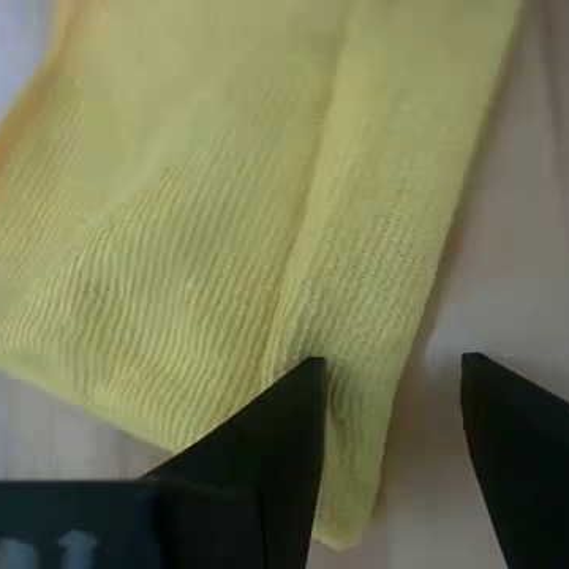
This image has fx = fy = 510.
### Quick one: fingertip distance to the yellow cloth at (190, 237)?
5.6 cm.

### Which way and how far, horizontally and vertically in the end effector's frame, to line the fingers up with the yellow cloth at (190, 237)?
Left by 4.5 cm and up by 2.6 cm.

